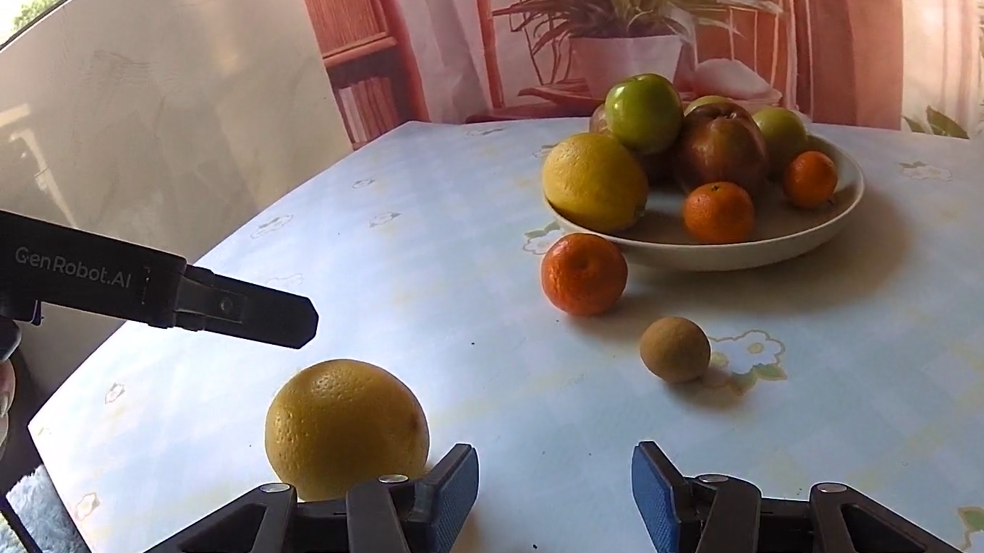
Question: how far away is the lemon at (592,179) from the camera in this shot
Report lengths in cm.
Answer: About 27.6 centimetres from the camera.

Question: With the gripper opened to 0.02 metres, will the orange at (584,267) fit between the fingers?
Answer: no

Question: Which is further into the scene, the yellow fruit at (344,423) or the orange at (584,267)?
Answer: the orange

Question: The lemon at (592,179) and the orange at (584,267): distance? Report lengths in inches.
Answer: Close to 2.5 inches.

